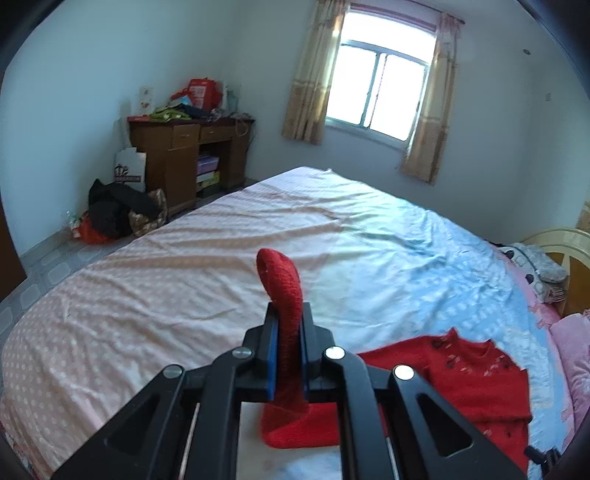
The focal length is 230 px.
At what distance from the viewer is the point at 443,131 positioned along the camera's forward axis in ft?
4.662

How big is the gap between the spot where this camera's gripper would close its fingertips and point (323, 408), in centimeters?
19.1

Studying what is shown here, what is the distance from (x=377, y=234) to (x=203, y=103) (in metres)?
1.961

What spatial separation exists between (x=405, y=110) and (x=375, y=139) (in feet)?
1.498

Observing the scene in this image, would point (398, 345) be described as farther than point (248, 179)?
No

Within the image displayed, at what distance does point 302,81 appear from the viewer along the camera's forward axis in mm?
1659

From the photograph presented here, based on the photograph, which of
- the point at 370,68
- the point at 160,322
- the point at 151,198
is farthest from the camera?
the point at 370,68

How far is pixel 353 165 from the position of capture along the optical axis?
6.502 ft

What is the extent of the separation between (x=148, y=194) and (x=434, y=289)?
1726 mm

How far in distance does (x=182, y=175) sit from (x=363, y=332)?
5.364 ft

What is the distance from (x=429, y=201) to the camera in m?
1.798

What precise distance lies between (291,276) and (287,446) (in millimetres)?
215

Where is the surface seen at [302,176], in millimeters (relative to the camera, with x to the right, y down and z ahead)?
(75, -388, 1112)

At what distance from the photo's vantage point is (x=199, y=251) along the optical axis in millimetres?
417

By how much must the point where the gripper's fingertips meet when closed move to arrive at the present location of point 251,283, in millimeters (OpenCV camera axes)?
(-65, 19, 262)

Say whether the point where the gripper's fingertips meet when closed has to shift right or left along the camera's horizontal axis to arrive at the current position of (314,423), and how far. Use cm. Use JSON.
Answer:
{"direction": "right", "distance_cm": 3.1}

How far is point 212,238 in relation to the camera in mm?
457

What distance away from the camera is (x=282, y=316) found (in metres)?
0.095

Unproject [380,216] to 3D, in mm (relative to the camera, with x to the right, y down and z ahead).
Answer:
(371, -143, 850)

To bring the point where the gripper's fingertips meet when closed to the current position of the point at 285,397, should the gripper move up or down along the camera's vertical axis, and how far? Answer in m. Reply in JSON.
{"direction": "down", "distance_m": 0.033}

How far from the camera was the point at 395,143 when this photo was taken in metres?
1.750

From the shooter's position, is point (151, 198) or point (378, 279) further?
point (151, 198)

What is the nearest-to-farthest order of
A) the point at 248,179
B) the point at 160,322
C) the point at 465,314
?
the point at 160,322 → the point at 465,314 → the point at 248,179

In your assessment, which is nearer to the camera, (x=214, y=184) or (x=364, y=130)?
(x=364, y=130)

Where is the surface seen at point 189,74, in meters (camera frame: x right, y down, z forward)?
(-0.954, -1.720, 1.525)

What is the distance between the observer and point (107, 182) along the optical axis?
1.314 meters

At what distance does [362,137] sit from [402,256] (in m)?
1.685
